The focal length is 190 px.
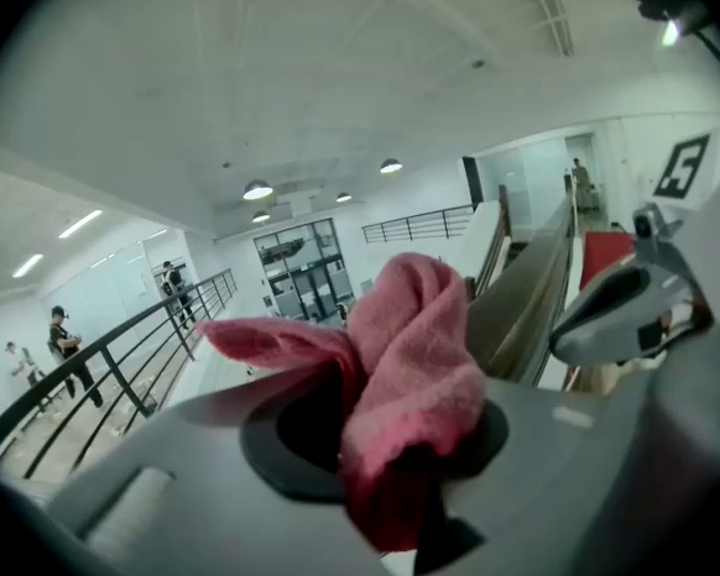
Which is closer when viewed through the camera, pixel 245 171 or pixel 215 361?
pixel 215 361

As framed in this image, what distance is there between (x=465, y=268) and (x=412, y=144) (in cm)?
399.6

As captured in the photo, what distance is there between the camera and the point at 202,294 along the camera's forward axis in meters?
2.841

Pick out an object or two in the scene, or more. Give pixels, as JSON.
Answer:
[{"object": "cloth", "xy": [412, 345]}, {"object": "handrail", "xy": [526, 294]}]

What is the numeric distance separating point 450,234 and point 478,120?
2.896m

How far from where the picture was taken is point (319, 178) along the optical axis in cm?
601.4

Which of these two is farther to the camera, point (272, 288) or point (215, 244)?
point (272, 288)

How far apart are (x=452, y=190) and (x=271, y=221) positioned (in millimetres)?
6234

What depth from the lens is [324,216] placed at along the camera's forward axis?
7.561 meters

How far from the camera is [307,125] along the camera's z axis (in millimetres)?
3061

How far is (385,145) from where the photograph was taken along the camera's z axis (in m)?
4.688

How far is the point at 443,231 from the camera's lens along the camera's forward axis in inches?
189.26

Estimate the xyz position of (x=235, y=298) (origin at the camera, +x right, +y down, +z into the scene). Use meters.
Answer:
(-3.816, 0.387, 5.148)

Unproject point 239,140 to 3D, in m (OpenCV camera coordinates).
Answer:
(-2.484, -2.920, 2.684)

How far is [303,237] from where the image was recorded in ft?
24.805

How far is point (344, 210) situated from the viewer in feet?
25.651

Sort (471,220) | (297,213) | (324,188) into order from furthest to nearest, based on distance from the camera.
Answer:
(324,188), (297,213), (471,220)

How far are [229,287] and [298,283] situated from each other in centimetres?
286.5
